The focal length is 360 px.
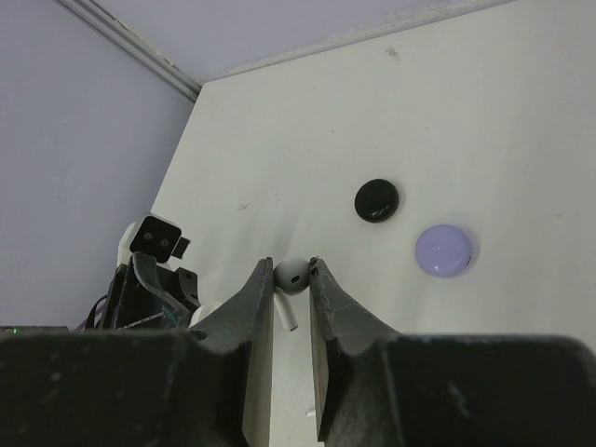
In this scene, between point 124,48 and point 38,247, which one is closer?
point 38,247

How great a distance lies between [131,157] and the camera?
28.55 inches

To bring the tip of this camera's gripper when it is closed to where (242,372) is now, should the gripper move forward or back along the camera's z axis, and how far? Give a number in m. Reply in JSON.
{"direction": "back", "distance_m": 0.100}

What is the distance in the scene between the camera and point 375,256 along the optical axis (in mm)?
380

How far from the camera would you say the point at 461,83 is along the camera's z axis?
392 mm

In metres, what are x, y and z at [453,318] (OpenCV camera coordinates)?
(0.134, 0.082, 0.313)

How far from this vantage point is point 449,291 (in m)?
0.323

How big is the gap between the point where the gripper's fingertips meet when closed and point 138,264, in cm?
20.9

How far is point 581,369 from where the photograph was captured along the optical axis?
32 millimetres

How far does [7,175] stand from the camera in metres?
0.582

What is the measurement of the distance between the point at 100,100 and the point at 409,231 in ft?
2.020

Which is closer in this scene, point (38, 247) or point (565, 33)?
point (565, 33)

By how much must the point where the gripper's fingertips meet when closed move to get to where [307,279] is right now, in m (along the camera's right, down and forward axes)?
(0.005, 0.004, -0.014)

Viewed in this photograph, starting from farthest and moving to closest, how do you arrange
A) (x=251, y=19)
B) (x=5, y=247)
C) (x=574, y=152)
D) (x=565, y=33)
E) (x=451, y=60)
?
(x=5, y=247) > (x=251, y=19) > (x=451, y=60) > (x=565, y=33) > (x=574, y=152)

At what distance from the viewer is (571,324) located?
0.264 metres

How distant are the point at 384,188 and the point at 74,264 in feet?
1.936

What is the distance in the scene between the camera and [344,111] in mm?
485

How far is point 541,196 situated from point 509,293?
8.8cm

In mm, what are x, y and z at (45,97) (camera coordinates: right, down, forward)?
(-426, -215, 606)

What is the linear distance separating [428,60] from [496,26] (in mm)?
75

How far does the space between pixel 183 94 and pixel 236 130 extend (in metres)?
0.250

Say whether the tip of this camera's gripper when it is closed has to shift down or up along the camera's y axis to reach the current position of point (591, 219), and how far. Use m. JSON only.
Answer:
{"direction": "up", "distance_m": 0.021}

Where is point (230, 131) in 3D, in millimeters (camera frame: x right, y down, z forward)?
(-118, -163, 636)

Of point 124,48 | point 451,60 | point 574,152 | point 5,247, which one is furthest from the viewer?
point 124,48

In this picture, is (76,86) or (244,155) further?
(76,86)

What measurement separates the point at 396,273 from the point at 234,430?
1.042ft

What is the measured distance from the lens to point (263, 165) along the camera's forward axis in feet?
1.799
